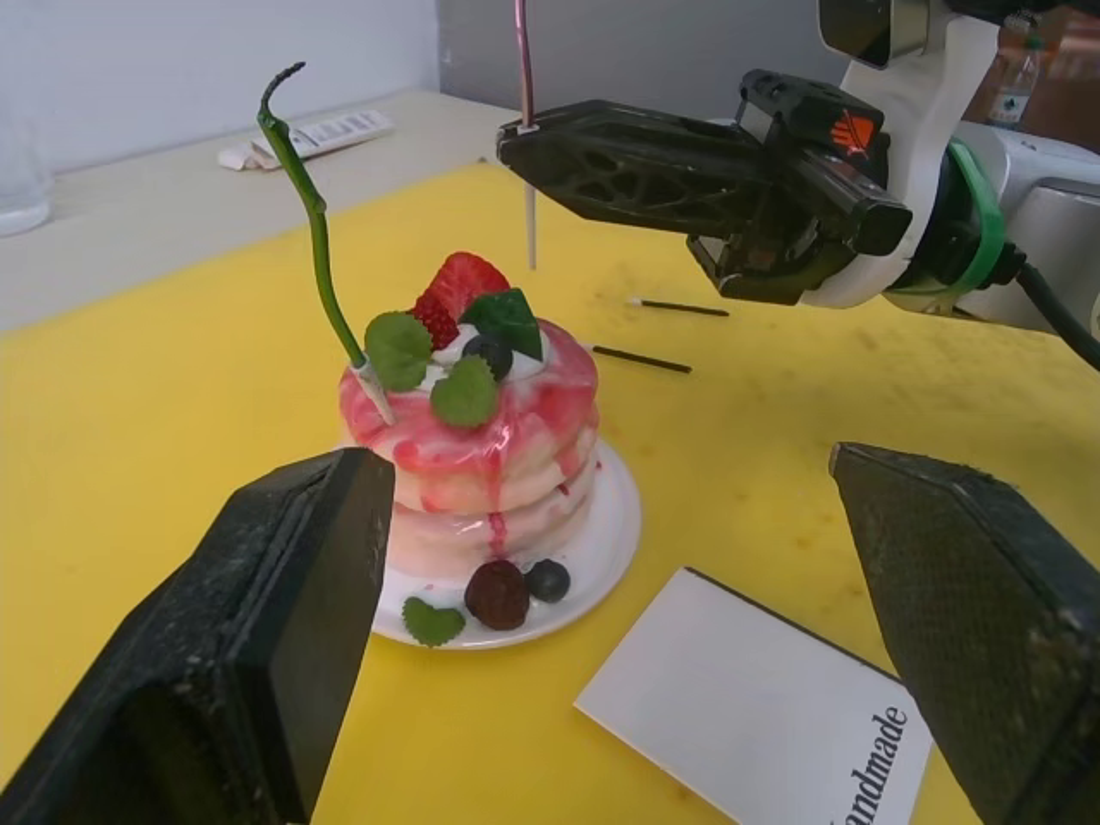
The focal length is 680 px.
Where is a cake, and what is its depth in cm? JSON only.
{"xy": [475, 423], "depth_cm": 19.0}
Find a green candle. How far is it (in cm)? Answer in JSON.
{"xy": [318, 224], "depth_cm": 15.1}
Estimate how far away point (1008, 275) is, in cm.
20.3
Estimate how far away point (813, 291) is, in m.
0.21
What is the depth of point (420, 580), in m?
0.21
